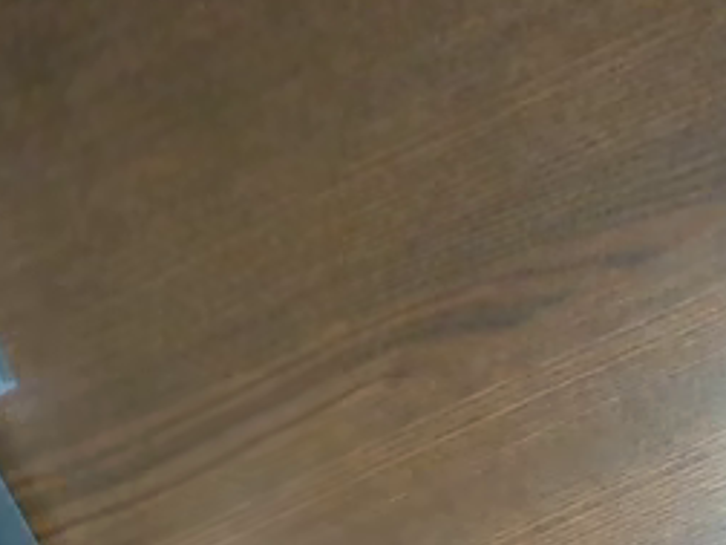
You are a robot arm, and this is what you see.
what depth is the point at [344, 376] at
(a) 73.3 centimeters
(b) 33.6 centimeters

b

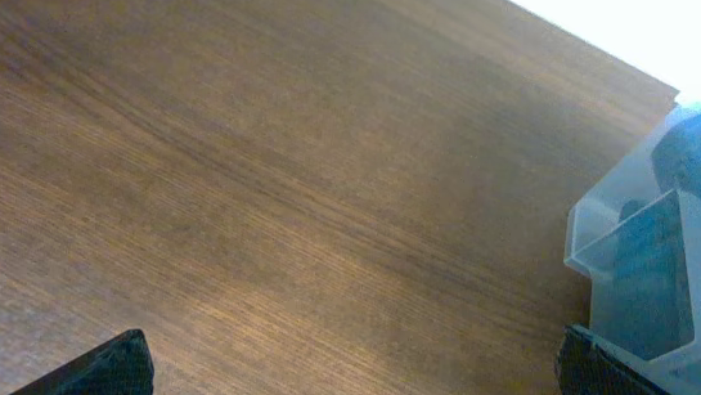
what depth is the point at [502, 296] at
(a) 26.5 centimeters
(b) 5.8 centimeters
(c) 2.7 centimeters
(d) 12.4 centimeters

a

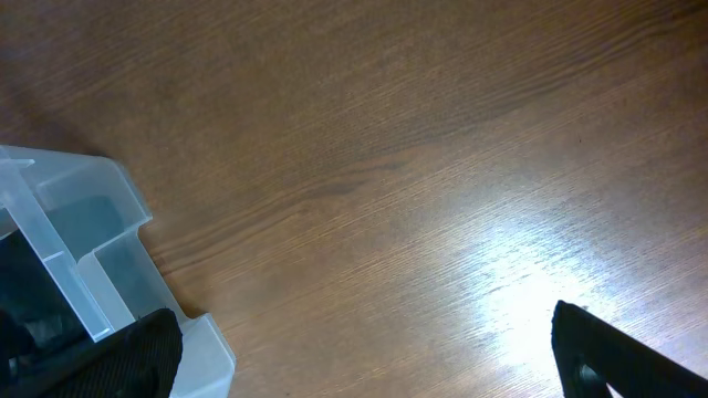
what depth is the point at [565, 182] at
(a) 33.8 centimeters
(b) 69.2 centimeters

a

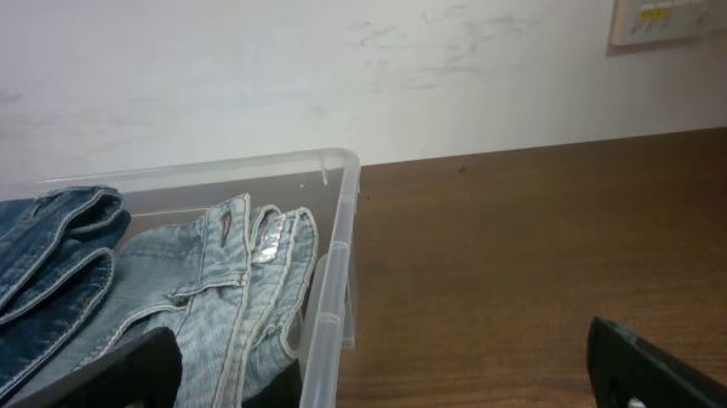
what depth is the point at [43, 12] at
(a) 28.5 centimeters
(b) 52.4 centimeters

b

